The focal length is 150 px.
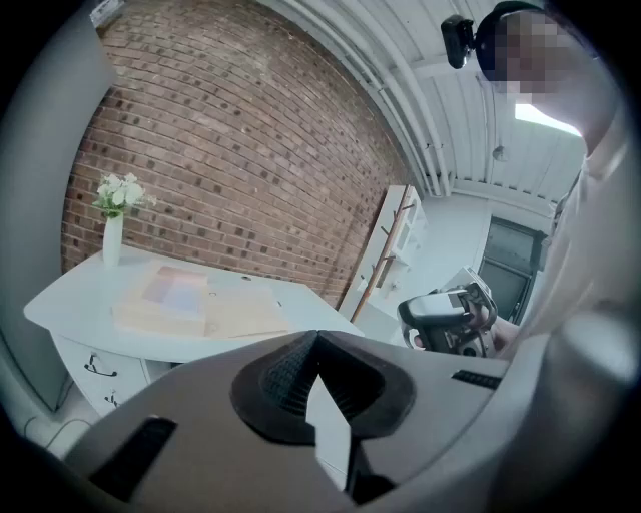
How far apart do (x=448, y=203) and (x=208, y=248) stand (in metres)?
3.00

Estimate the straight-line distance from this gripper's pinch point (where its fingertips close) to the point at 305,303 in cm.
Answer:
73.7

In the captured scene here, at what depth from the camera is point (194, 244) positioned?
657mm

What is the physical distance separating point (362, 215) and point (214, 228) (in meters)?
1.20

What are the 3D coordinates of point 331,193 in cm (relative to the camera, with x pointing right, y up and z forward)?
(9.0, 47.7, 108.5)

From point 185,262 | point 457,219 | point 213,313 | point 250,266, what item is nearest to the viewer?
point 213,313

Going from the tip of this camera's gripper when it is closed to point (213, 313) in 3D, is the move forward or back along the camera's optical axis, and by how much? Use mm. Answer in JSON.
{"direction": "forward", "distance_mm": 308}

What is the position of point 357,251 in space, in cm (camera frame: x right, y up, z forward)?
(38.3, 5.2, 149.2)

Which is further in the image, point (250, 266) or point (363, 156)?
point (363, 156)

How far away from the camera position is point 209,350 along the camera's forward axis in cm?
28.9

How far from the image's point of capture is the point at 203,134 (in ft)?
1.66

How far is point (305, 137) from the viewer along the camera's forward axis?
0.82m

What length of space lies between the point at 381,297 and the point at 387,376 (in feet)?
5.87

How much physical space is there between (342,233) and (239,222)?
2.686ft

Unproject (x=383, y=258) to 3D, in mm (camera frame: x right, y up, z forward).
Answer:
(451, -6, 1015)

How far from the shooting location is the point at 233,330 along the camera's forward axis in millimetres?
395

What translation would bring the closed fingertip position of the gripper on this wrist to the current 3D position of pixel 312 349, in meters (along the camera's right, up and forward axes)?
(-0.012, -0.011, -0.013)

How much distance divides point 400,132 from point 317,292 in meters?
2.02

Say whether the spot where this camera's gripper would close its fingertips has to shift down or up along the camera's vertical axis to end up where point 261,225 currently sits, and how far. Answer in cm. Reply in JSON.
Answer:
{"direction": "up", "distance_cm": 23.9}

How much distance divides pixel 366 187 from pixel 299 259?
0.90 meters

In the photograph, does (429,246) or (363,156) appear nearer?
(363,156)

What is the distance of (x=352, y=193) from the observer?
1.21 metres

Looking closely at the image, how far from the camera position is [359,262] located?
1564 millimetres

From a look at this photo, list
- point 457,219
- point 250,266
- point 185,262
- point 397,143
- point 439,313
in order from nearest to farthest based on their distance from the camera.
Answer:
point 439,313
point 185,262
point 250,266
point 397,143
point 457,219

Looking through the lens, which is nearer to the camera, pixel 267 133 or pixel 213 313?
pixel 213 313

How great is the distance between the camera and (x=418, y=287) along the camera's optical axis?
6.135 feet

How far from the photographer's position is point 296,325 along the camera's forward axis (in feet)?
1.86
